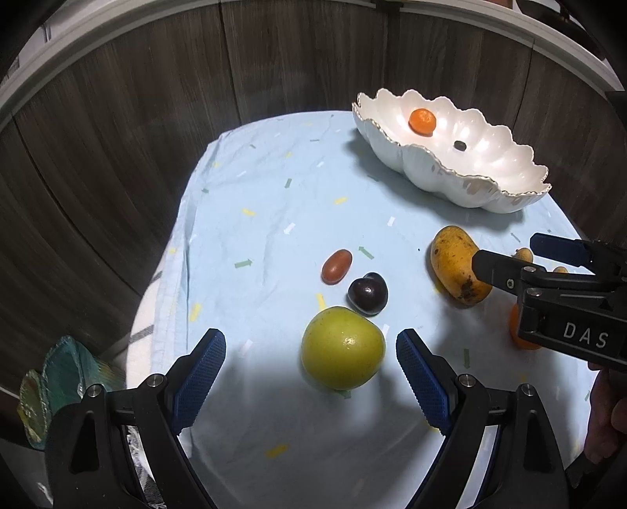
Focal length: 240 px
The dark purple plum at (x=368, y=294) further away than the round green apple at (x=342, y=347)? Answer yes or no. yes
dist the dark purple plum at (x=368, y=294) to the round green apple at (x=342, y=347)? ~5.2 centimeters
Taking the spot at pixel (x=290, y=458) as the reference, how far behind it is the spot at pixel (x=478, y=238) in depth? ~9.6 centimeters
how far is the spot at pixel (x=511, y=304) from the oval reddish-brown fruit at (x=337, y=266) in real life ~16.6 centimeters
Please identify which of the pale blue cloth at (x=274, y=196) and the oval reddish-brown fruit at (x=337, y=266) is nearest the camera. the oval reddish-brown fruit
how far between the pale blue cloth at (x=274, y=196) and the spot at pixel (x=189, y=432) ~22.7 centimeters
Please report the distance between the lens and the spot at pixel (x=390, y=157). ~22.0 centimeters
